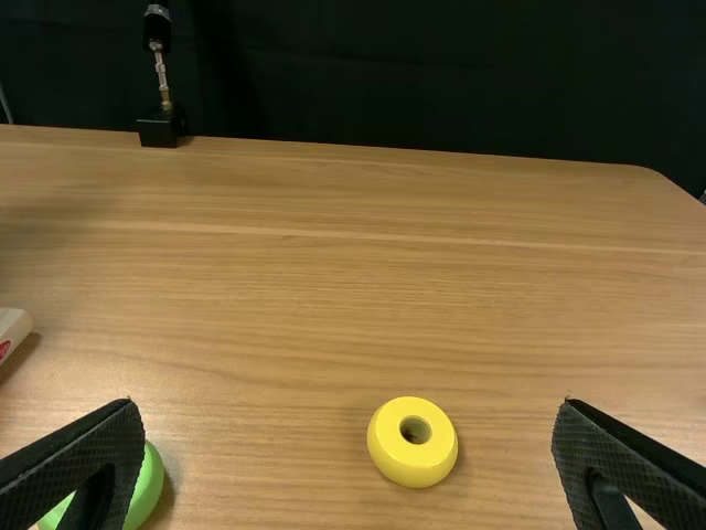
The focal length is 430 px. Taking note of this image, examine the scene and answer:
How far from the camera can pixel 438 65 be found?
25.13 inches

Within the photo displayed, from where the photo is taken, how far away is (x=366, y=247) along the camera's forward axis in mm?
402

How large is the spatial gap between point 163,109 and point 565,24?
570 mm

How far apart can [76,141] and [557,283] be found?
1.942ft

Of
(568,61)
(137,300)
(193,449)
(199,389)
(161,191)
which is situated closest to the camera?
(193,449)

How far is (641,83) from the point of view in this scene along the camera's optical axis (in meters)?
0.635

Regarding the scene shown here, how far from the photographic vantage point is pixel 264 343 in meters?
0.299

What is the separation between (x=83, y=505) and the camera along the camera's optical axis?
8.1cm

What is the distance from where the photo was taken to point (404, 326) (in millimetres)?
323

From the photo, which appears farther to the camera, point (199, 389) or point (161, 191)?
point (161, 191)

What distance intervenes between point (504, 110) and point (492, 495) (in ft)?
1.973

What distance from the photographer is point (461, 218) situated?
46.0 cm

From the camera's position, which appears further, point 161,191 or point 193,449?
point 161,191

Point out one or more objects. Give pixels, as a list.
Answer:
- yellow ring (414, 456)

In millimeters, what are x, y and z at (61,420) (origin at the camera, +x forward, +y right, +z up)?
(242, -163, -88)

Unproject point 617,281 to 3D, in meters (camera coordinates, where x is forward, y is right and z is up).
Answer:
(0.388, 0.248, -0.013)

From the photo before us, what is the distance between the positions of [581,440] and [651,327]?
12.85 inches

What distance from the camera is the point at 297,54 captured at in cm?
64.1
